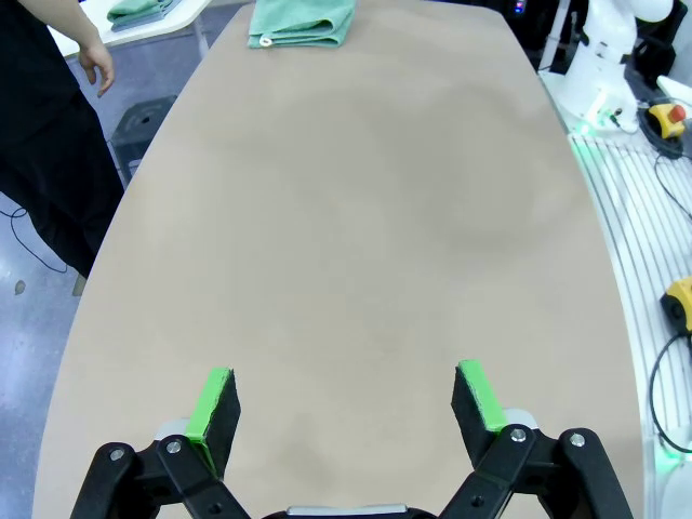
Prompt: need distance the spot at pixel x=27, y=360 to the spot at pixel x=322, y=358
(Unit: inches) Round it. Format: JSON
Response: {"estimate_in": 64}

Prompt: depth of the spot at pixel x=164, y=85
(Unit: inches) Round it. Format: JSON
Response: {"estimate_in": 85}

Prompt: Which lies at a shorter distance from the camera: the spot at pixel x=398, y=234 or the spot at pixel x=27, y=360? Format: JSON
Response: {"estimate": "spot at pixel x=398, y=234"}

